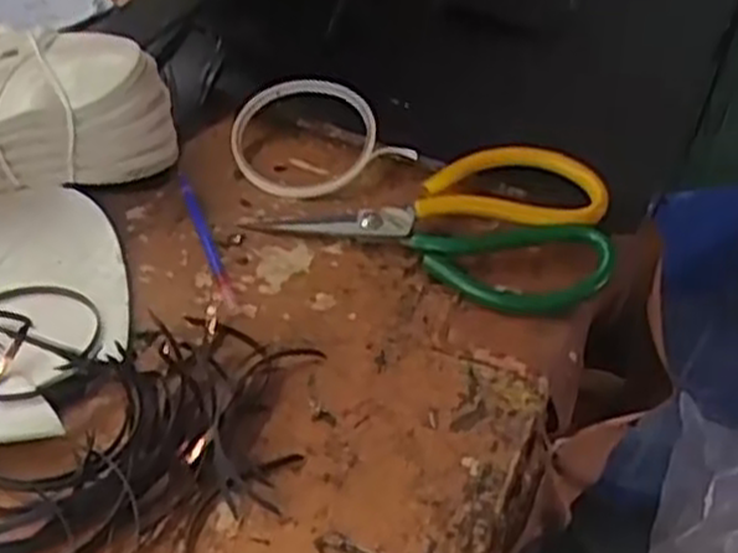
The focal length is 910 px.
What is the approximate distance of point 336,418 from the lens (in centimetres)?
40.7

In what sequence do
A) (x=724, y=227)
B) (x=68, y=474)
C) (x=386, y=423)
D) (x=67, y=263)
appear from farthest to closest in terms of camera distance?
(x=724, y=227) → (x=67, y=263) → (x=386, y=423) → (x=68, y=474)

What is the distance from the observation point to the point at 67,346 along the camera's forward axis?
0.417m

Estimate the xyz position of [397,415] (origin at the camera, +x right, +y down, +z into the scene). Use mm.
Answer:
(13, 62, 410)

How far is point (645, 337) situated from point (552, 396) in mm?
190

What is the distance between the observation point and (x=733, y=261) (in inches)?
54.80

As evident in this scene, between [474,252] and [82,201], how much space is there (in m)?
0.210

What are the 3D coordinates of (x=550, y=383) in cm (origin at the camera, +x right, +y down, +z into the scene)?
(8.6, 5.1, 43.8)

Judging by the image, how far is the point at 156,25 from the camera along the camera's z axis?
59.3 cm

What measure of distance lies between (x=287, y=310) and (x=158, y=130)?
0.133m

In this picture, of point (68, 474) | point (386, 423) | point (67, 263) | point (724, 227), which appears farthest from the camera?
point (724, 227)

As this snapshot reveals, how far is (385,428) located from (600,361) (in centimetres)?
25.5

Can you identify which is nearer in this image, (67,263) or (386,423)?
(386,423)

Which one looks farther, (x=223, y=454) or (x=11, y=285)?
(x=11, y=285)

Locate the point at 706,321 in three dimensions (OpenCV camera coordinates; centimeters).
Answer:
(52.5, 7.1, 145.0)

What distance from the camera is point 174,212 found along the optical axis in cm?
49.8

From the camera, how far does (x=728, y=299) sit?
1.436m

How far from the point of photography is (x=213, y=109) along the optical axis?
0.560 meters

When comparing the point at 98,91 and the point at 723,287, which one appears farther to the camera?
the point at 723,287

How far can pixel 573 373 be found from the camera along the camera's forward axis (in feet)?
1.471

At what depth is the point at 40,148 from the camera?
0.468 m

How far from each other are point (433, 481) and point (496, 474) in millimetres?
28

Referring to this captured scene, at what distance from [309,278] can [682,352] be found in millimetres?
1113
